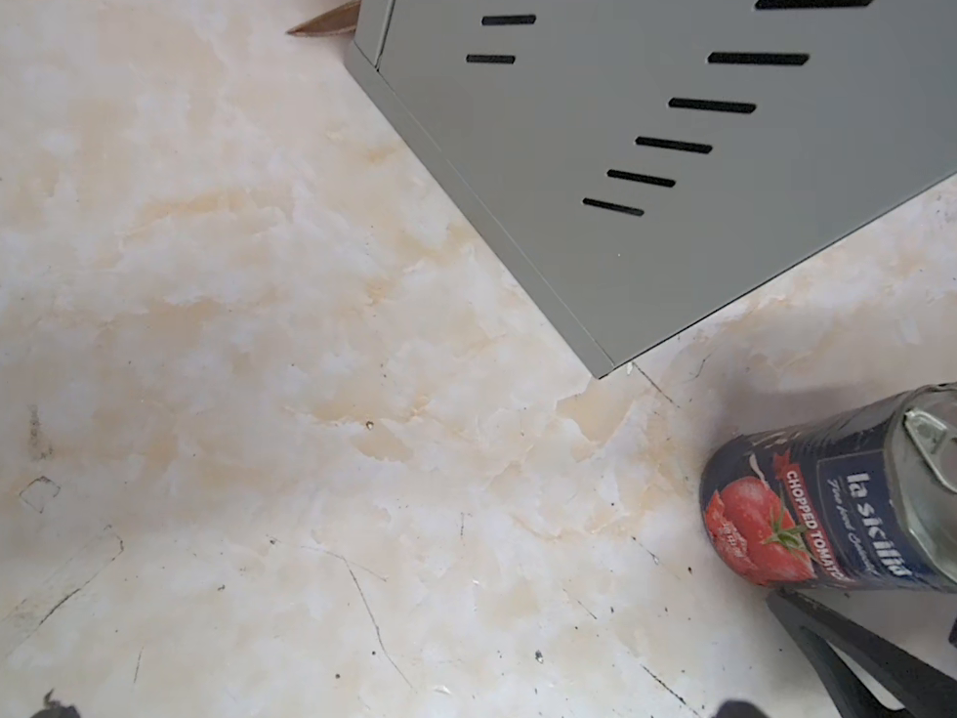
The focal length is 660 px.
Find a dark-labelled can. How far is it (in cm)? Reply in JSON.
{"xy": [902, 492], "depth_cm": 23.6}
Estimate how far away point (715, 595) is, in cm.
32.3
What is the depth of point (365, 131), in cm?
35.1
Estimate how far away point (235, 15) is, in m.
0.353
